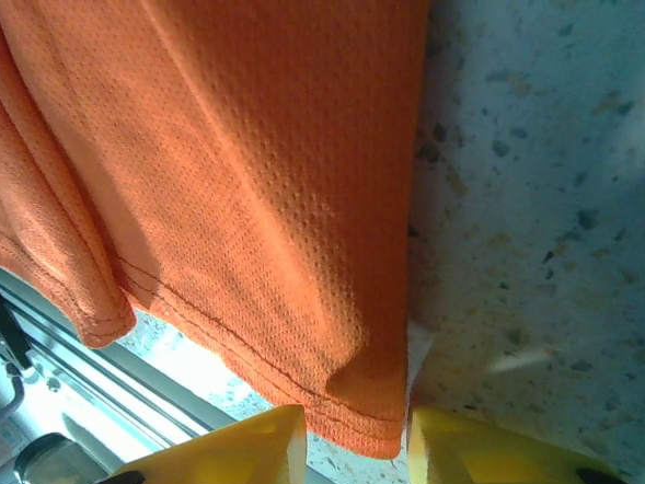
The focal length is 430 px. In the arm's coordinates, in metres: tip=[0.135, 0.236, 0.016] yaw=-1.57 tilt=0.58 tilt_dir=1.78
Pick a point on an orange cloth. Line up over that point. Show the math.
Orange cloth: pixel (206, 156)
Spot straight below the gripper: (357, 424)
Error right in the image ≈ -0.035 m
Error up in the image ≈ 0.053 m
Image right, in the arm's axes = (cos(yaw), sin(yaw)) = (cos(-1.57), sin(-1.57)) = (0.001, -1.000)
Image up, in the arm's axes = (-sin(yaw), cos(yaw)) = (1.000, 0.001)
Move = error right × image right + error up × image up = -0.035 × (0.001, -1.000) + 0.053 × (1.000, 0.001) = (0.053, 0.035) m
New position = tip + move = (0.135, 0.236) + (0.053, 0.035) = (0.188, 0.271) m
Distance to move = √(0.053² + 0.035²) = 0.064 m
Lined up already (within 0.02 m)? 0.064 ≥ 0.02, so no
